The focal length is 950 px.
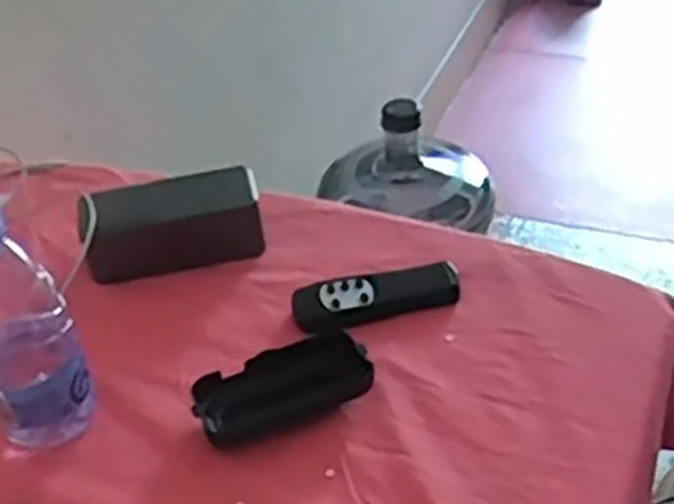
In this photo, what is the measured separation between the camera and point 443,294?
652mm

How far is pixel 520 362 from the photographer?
23.96 inches

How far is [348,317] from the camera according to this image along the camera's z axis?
637 millimetres

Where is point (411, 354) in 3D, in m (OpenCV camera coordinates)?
(0.048, 0.068, 0.615)

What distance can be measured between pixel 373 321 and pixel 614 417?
16.9 centimetres

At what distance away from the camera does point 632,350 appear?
1.990 feet

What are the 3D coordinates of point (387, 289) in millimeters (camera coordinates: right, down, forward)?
(34, 27, 644)

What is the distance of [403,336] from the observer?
0.627 meters

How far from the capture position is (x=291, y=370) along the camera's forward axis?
0.588 meters

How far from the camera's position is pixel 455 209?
1480mm

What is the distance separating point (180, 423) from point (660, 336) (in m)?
0.313

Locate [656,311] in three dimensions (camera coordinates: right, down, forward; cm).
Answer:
(21.3, 4.2, 63.7)

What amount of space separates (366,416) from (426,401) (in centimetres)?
3.9

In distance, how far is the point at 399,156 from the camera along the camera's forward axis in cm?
137.9

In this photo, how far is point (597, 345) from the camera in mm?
613
